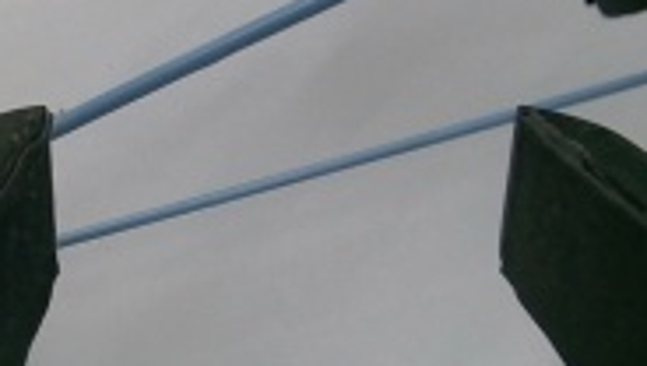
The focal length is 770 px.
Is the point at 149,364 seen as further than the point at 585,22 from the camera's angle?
No

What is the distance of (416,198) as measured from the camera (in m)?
0.318

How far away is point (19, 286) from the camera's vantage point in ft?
0.273

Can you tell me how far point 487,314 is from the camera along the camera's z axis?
11.20 inches

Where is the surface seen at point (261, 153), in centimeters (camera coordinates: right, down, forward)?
(-2.7, -1.3, 33.0)

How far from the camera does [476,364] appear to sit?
27.2cm

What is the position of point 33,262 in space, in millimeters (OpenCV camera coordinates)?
(-35, 10, 89)

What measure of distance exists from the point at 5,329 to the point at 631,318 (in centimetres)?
6.5

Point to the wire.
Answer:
(283, 12)

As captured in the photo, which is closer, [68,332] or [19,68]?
[68,332]

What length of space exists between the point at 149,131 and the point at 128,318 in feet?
0.312

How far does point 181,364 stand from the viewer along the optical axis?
0.263 metres

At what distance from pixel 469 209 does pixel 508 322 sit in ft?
0.165

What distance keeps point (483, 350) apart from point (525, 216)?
183 millimetres

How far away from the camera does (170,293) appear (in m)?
0.281

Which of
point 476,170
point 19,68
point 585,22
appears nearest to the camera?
point 476,170

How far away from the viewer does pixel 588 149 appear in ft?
0.306

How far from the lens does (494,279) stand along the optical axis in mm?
294
